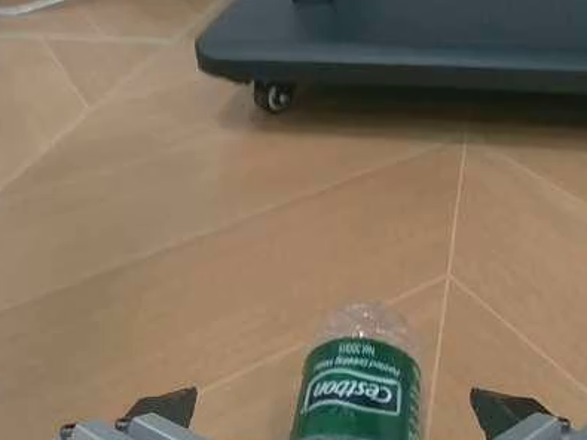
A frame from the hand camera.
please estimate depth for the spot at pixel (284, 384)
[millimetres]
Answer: I'd estimate 333 millimeters.
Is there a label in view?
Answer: yes
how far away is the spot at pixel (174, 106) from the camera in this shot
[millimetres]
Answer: That's 644 millimeters.
